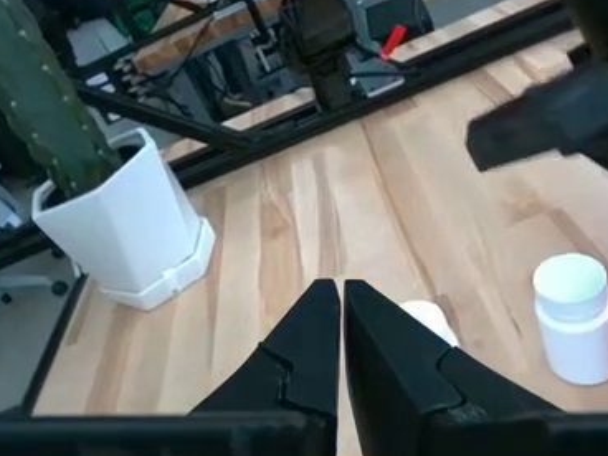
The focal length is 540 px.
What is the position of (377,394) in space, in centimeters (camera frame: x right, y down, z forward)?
(1.1, 2.4, 7.9)

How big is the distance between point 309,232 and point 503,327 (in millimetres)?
228

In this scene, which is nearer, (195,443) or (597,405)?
(195,443)

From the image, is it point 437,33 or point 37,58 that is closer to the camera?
point 37,58

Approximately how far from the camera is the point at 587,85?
0.559 ft

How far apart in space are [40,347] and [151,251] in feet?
6.525

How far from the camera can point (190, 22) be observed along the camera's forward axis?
169.6 centimetres

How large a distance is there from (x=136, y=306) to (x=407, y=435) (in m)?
0.525

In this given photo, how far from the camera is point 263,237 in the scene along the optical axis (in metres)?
0.569

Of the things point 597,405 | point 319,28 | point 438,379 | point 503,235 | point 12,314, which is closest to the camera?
point 438,379

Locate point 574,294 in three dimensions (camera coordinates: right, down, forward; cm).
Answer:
(13.7, 3.4, 27.4)

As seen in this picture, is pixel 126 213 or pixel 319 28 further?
pixel 319 28

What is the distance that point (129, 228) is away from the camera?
1.629 feet

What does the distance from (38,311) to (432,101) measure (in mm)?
2346

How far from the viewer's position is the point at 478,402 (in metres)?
0.061

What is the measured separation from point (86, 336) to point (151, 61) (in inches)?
51.45

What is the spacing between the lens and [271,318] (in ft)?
1.519

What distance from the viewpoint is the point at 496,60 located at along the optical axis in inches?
26.10

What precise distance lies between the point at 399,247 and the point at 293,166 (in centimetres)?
24.1

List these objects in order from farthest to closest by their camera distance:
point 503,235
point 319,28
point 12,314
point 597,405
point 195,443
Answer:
1. point 12,314
2. point 319,28
3. point 503,235
4. point 597,405
5. point 195,443

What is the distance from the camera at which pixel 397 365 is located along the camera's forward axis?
71 mm

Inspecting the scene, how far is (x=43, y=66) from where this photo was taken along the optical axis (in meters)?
0.443

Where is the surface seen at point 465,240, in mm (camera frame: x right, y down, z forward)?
(132, 10, 441)
